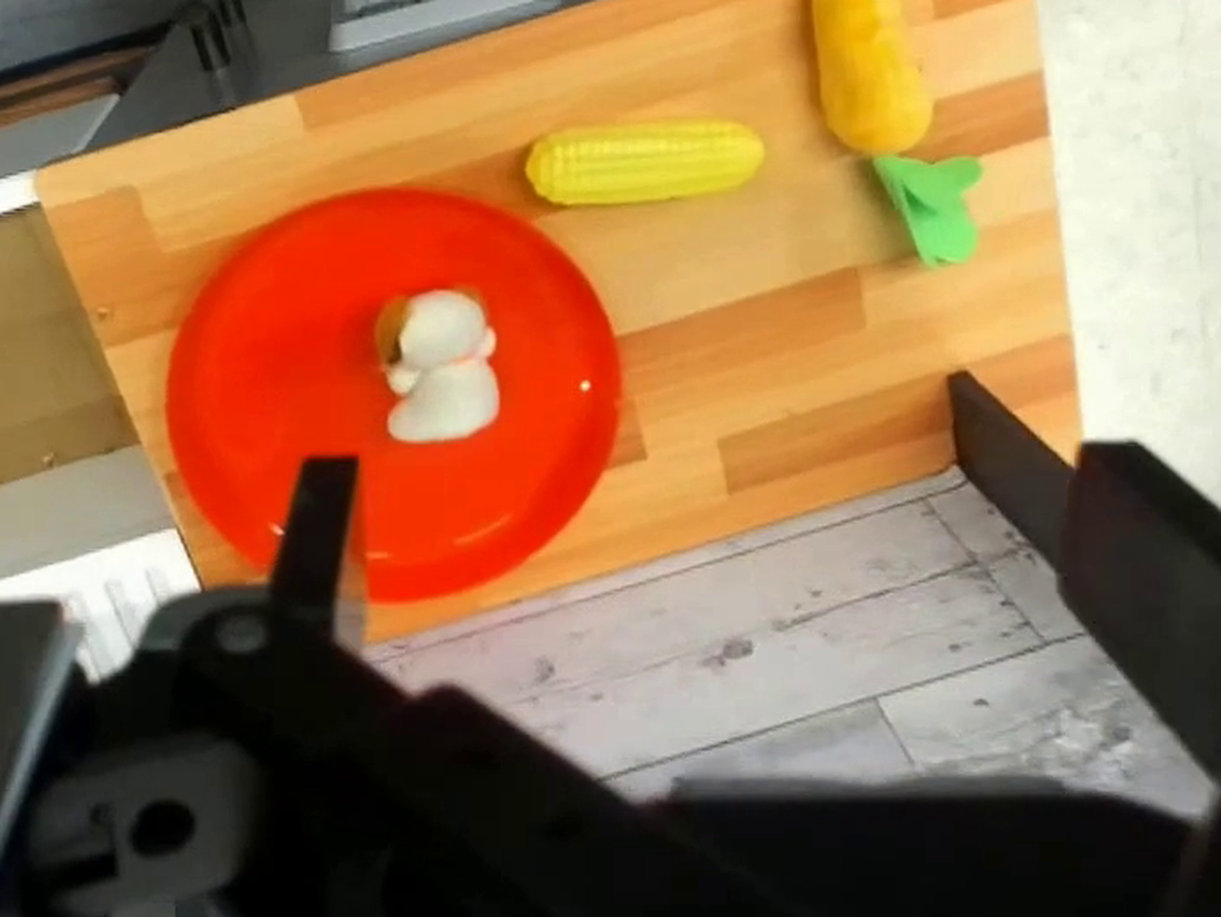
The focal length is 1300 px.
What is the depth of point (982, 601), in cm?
49.2
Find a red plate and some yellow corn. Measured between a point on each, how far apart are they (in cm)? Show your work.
Red plate: at (284, 399), depth ≈ 53.6 cm
Yellow corn: at (637, 160), depth ≈ 49.0 cm
Gap in the image plane ≈ 16.8 cm
Depth gap = 53.6 − 49.0 = 4.6 cm
Total distance = √(gap in the image plane² + depth gap²) = √(16.8² + 4.6²) = 17.4 cm
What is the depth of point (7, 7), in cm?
100.7
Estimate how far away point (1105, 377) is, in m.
1.194
